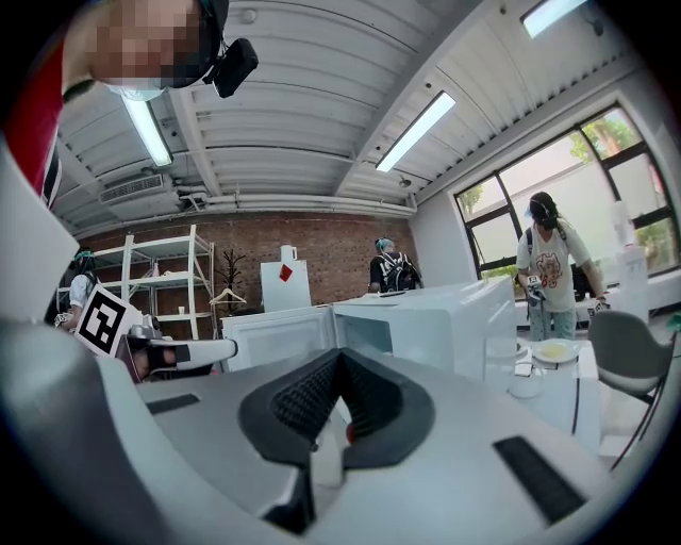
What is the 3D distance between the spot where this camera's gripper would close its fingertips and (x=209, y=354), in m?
0.146

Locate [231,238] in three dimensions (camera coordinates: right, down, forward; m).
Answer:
(-1.531, -0.424, 2.060)

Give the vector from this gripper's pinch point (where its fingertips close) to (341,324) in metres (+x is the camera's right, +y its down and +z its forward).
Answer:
(0.019, 0.123, 0.381)

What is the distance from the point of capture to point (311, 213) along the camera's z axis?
2.554 meters

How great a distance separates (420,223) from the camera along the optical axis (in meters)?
2.938

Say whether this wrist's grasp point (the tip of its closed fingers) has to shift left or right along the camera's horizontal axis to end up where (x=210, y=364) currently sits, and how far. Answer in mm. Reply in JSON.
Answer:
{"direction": "left", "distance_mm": 144}

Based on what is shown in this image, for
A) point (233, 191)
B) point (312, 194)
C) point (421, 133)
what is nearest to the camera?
point (421, 133)

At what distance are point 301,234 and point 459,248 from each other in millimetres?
2603

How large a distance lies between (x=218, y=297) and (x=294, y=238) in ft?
4.374

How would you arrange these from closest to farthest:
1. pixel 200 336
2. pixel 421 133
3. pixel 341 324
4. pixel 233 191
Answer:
pixel 341 324 < pixel 421 133 < pixel 200 336 < pixel 233 191

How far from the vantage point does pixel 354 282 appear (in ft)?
8.435

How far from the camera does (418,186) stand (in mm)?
2646

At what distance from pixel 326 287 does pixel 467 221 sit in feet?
8.673

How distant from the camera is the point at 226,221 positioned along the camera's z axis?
2.070m

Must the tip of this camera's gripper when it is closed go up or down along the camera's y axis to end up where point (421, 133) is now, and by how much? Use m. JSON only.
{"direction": "up", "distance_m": 1.327}

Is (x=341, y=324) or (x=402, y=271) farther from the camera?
(x=402, y=271)

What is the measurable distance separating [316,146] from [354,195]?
123.2cm

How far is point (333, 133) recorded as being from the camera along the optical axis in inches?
58.71

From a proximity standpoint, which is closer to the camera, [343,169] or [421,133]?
[421,133]

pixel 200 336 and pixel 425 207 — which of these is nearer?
pixel 200 336

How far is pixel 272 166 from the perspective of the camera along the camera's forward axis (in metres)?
1.845

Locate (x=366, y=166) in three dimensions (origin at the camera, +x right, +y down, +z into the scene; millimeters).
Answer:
(428, -1477, 2080)

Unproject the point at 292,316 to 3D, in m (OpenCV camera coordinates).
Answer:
(-0.131, 0.141, 0.445)

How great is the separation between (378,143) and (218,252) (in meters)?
2.587

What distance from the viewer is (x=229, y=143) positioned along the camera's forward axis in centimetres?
130.7

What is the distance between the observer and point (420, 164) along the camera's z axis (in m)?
2.056

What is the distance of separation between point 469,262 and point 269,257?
3115 millimetres
